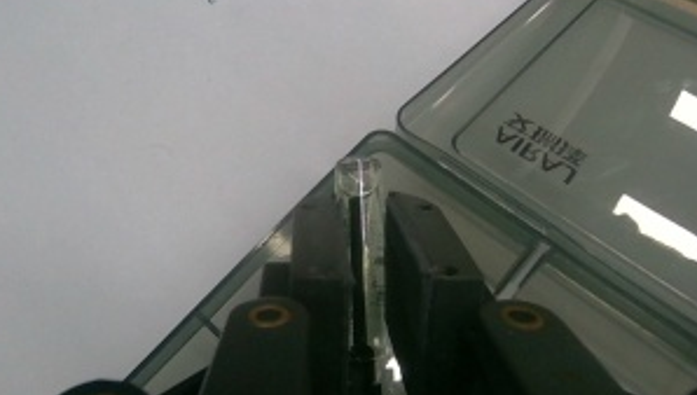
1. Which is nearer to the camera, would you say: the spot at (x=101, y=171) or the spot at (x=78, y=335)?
The spot at (x=78, y=335)
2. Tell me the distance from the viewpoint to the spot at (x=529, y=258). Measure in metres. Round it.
~0.16 m
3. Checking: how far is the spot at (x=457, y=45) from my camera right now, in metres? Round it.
~0.20 m
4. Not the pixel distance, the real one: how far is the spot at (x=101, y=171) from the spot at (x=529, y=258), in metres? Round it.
~0.15 m
